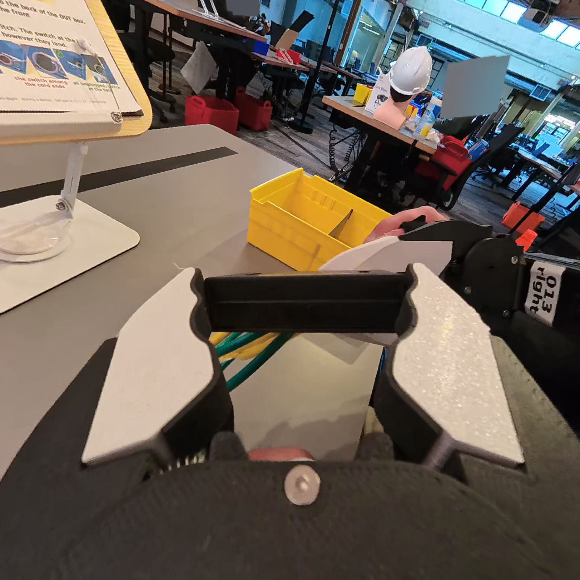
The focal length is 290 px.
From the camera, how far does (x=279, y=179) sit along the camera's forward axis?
552mm

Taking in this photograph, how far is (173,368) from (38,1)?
0.464m

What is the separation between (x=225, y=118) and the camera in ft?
8.937

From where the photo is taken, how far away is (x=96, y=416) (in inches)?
2.61

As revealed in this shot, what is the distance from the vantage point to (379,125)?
1.646 meters

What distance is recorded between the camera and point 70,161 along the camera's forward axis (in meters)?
0.383

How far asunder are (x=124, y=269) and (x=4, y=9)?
10.94 inches

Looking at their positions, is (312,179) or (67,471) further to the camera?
(312,179)

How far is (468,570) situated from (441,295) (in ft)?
0.247

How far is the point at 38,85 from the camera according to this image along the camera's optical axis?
0.987 ft

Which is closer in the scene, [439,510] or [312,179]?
[439,510]

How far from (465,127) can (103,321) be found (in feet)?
11.139

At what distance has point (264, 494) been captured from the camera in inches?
1.92

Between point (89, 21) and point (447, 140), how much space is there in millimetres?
2254

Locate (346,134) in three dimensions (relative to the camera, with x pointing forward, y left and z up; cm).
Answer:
(440.2, -91.5, 245.9)

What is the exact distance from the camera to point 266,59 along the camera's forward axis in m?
2.789

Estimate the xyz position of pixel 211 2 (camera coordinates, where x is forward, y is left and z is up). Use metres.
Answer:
(2.248, 0.600, 2.269)

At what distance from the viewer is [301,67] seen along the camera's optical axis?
337.9cm

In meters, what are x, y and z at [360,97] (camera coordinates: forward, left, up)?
(2.056, -0.529, 1.425)

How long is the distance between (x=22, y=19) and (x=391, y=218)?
419 mm
